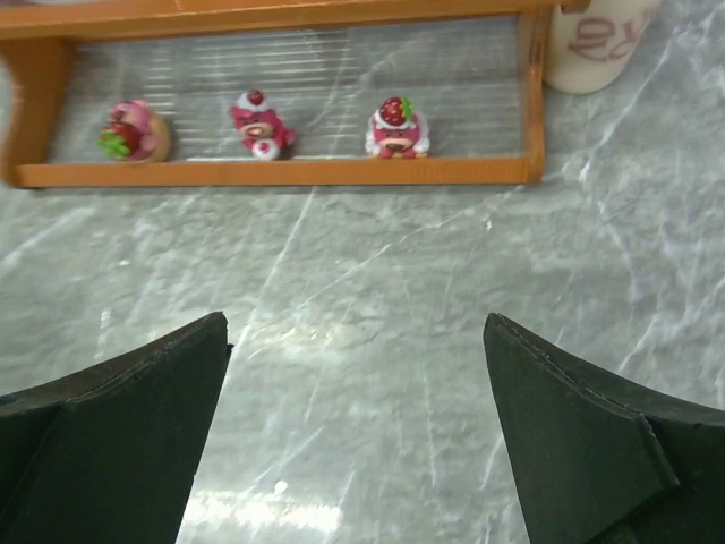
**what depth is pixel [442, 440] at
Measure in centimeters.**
32.9

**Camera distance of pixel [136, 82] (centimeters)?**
46.4

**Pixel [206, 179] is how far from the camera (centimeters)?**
39.4

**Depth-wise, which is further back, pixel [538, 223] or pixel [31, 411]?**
pixel [538, 223]

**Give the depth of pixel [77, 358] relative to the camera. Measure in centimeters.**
38.9

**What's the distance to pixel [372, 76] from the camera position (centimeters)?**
42.4

